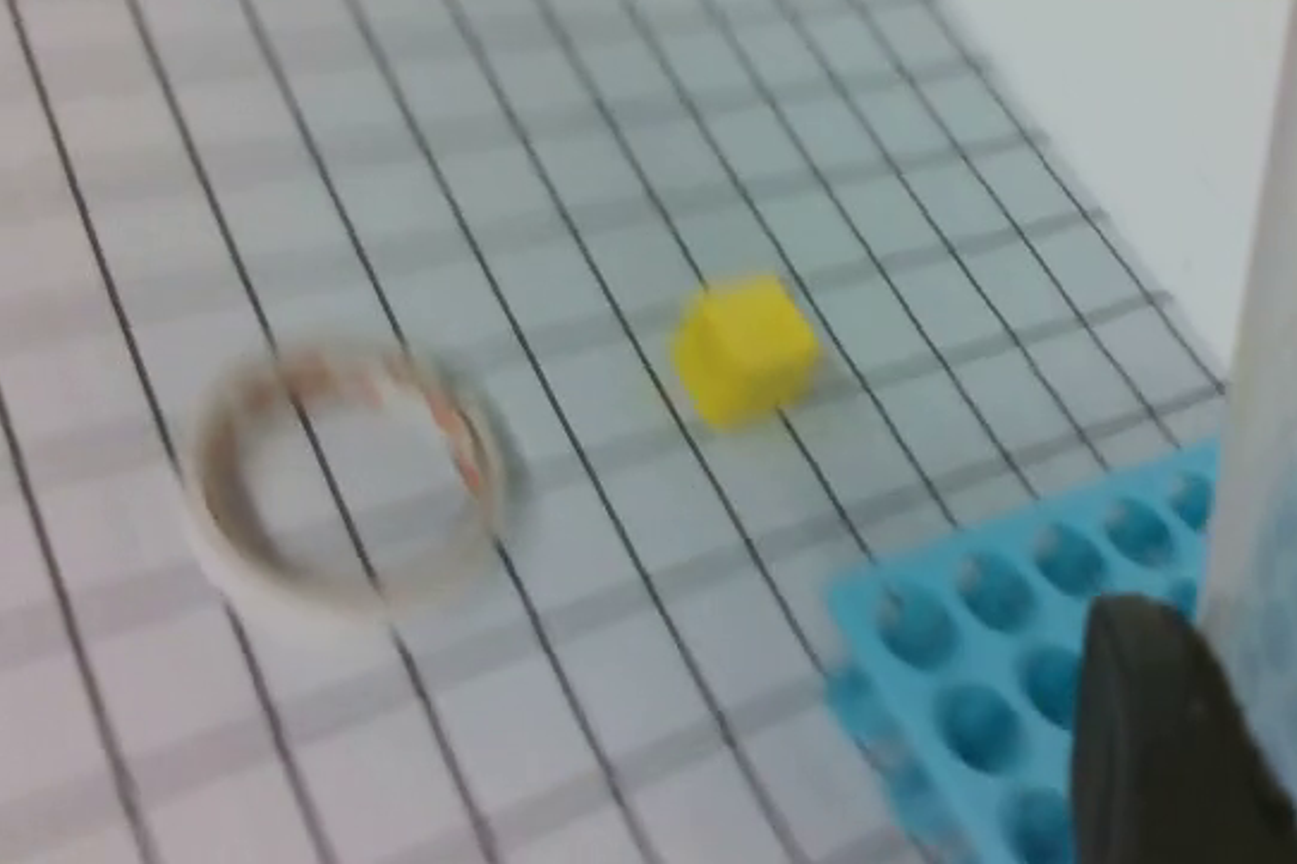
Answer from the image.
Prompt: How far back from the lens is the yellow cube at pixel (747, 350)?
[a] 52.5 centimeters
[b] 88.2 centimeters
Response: a

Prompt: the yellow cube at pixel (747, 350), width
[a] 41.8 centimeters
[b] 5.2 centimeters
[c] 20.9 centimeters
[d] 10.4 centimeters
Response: b

